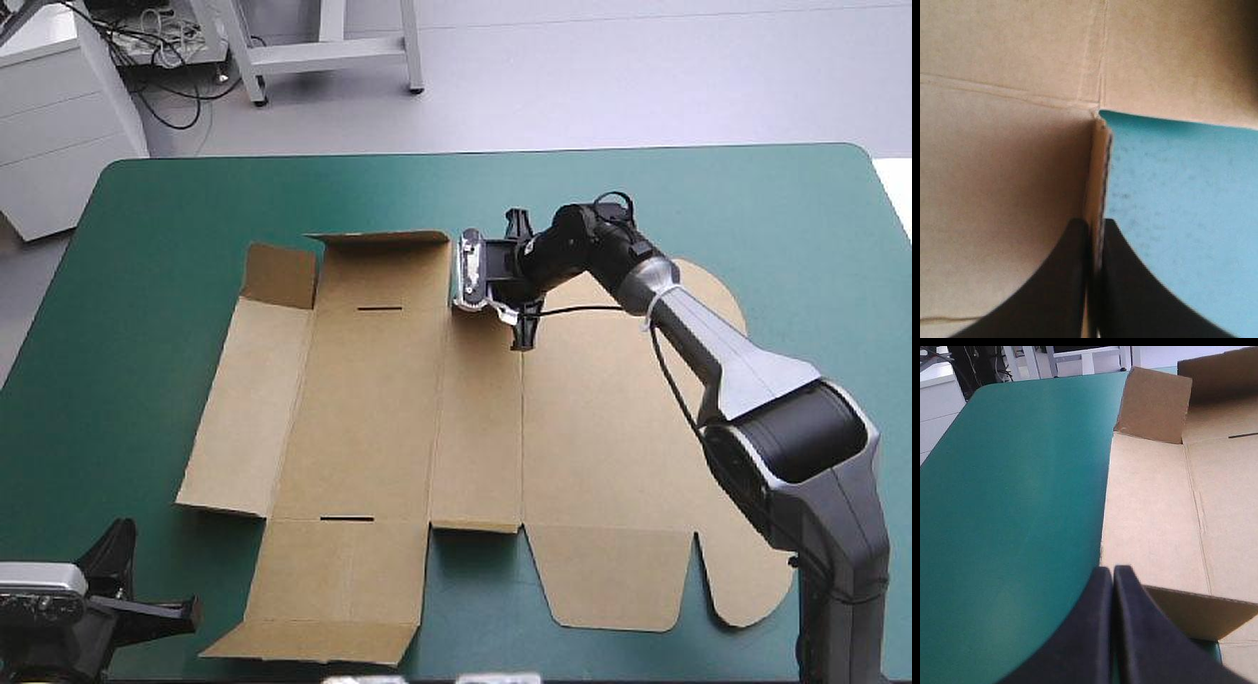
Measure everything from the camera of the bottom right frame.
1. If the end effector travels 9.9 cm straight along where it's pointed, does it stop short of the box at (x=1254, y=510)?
Yep
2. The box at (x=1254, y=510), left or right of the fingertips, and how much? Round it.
My estimate is 6 in right.
